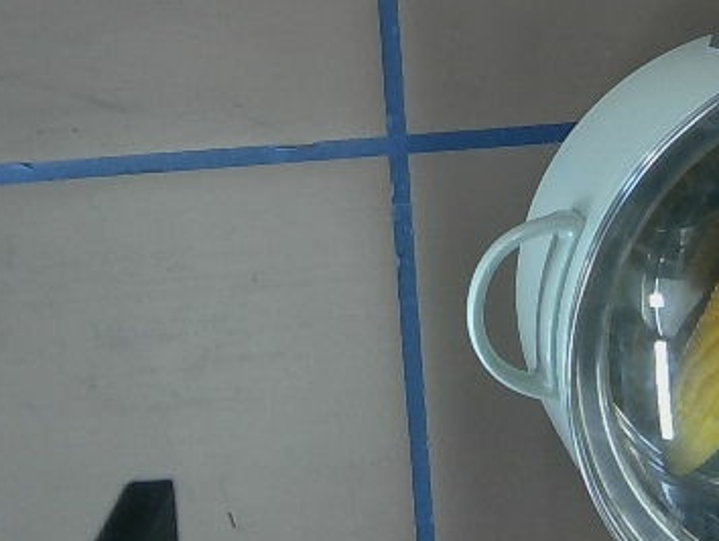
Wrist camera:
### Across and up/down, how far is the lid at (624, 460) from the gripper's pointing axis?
right by 8.1 cm and down by 8.0 cm

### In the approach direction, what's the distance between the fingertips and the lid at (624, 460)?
19.7 cm

